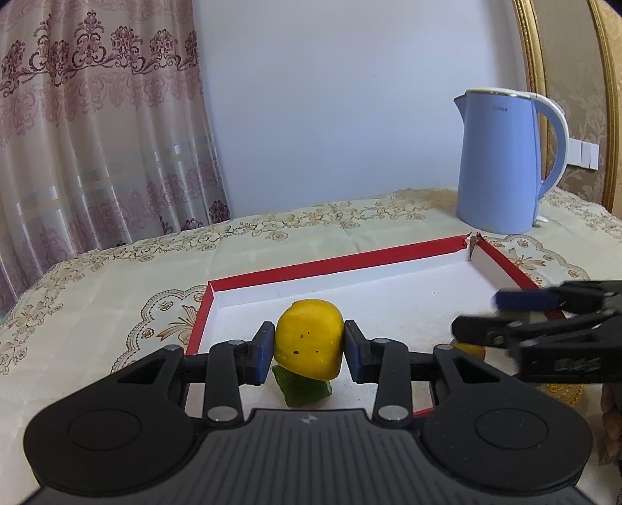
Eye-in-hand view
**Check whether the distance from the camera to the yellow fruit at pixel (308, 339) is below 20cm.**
Yes.

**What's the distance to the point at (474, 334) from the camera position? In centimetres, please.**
17

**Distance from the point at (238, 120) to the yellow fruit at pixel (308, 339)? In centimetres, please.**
118

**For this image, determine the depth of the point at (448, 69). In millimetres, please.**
750

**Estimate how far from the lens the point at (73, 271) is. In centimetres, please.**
45

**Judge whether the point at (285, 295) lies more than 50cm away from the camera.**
No.

